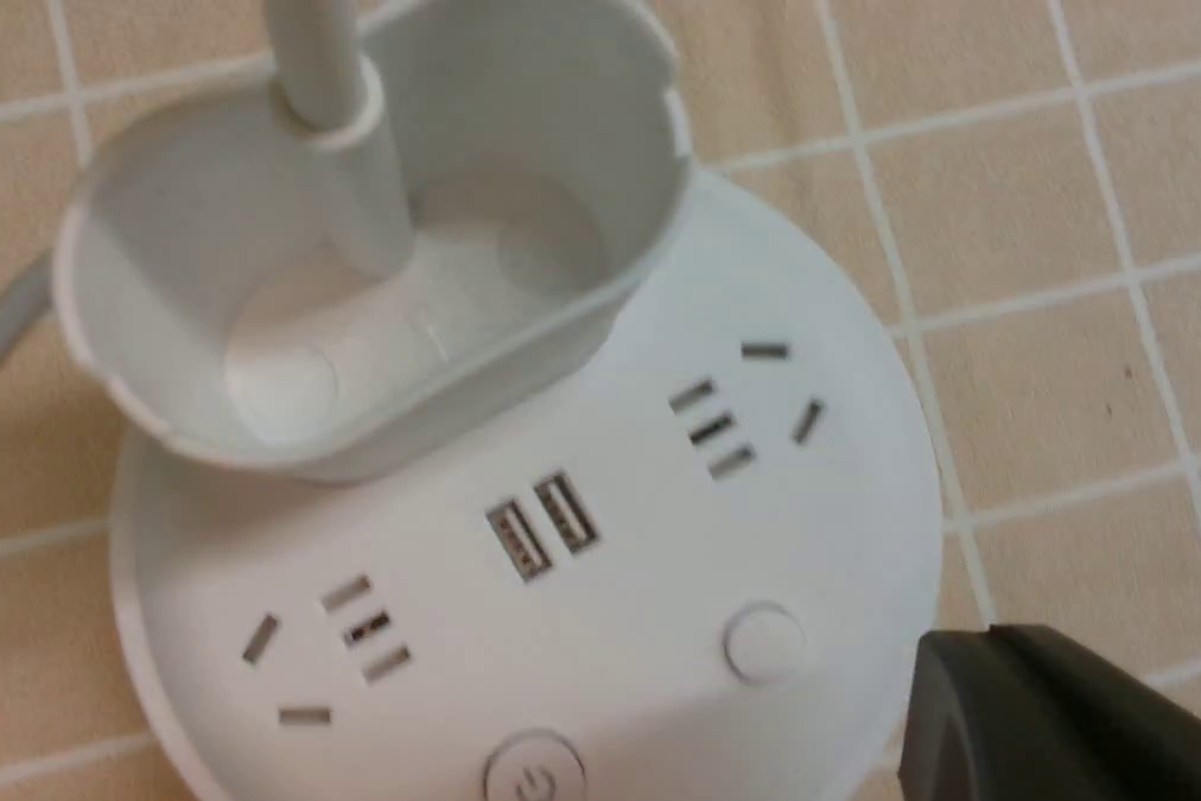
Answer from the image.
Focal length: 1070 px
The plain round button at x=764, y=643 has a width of 1.2 cm.
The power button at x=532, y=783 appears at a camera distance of 15.5 cm.
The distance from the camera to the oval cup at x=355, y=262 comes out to 15.9 cm.
